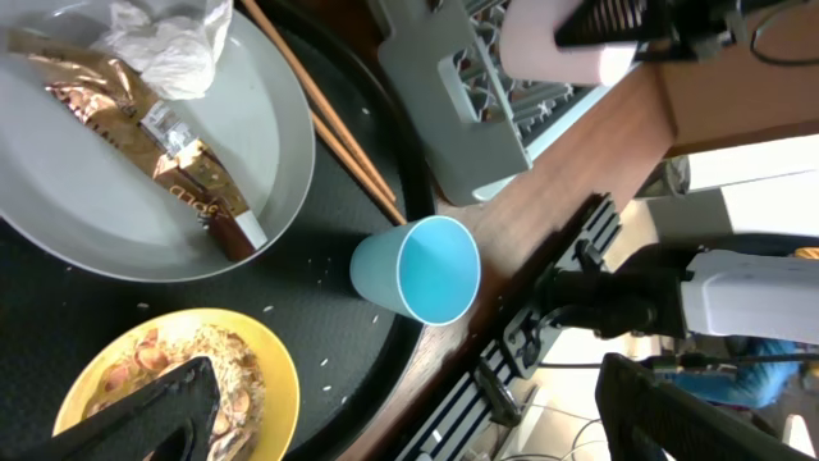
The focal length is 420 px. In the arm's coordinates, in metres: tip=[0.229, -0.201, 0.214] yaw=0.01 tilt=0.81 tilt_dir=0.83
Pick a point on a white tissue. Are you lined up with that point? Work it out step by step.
White tissue: at (168, 32)
Spot straight below the gripper: (220, 310)
Gap right in the picture ≈ -0.039 m
Gap up in the picture ≈ 0.166 m
Picture right, in the arm's axes = (cos(yaw), sin(yaw)) = (cos(0.01), sin(0.01)) = (1.000, 0.010)
Picture up, in the arm's axes = (-sin(yaw), cos(yaw)) = (-0.010, 1.000)
Move = gap right · picture right + gap up · picture up = -0.039 · (1.000, 0.010) + 0.166 · (-0.010, 1.000) = (-0.041, 0.166) m
New position = tip + move = (0.229, -0.201) + (-0.041, 0.166) = (0.188, -0.035) m
Length of the move = √((-0.041)² + 0.166²) = 0.171 m
Lined up (within 0.02 m)? 0.171 ≥ 0.02, so no
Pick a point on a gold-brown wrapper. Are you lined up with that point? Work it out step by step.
Gold-brown wrapper: at (142, 122)
Spot straight below the gripper: (220, 310)
Gap right in the picture ≈ -0.048 m
Gap up in the picture ≈ 0.112 m
Picture right, in the arm's axes = (cos(yaw), sin(yaw)) = (cos(0.01), sin(0.01)) = (1.000, 0.010)
Picture up, in the arm's axes = (-sin(yaw), cos(yaw)) = (-0.010, 1.000)
Move = gap right · picture right + gap up · picture up = -0.048 · (1.000, 0.010) + 0.112 · (-0.010, 1.000) = (-0.049, 0.112) m
New position = tip + move = (0.229, -0.201) + (-0.049, 0.112) = (0.180, -0.089) m
Length of the move = √((-0.049)² + 0.112²) = 0.122 m
Lined up (within 0.02 m)? 0.122 ≥ 0.02, so no
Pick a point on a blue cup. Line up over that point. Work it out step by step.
Blue cup: at (429, 270)
Spot straight below the gripper: (220, 310)
Gap right in the picture ≈ 0.155 m
Gap up in the picture ≈ 0.026 m
Picture right, in the arm's axes = (cos(yaw), sin(yaw)) = (cos(0.01), sin(0.01)) = (1.000, 0.010)
Picture up, in the arm's axes = (-sin(yaw), cos(yaw)) = (-0.010, 1.000)
Move = gap right · picture right + gap up · picture up = 0.155 · (1.000, 0.010) + 0.026 · (-0.010, 1.000) = (0.155, 0.028) m
New position = tip + move = (0.229, -0.201) + (0.155, 0.028) = (0.384, -0.173) m
Length of the move = √(0.155² + 0.028²) = 0.158 m
Already lined up (within 0.02 m)? 0.158 ≥ 0.02, so no
